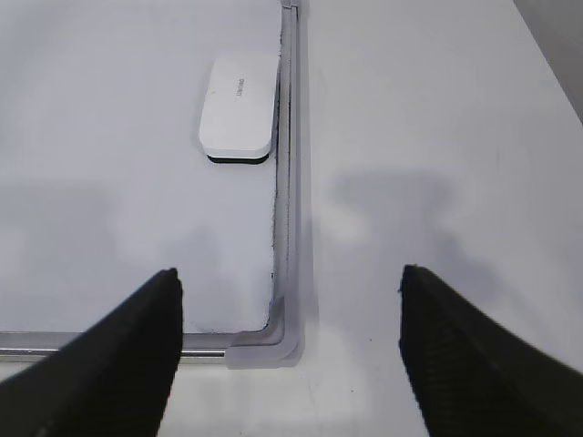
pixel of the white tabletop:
(437, 137)
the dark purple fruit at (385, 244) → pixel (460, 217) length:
not in the image
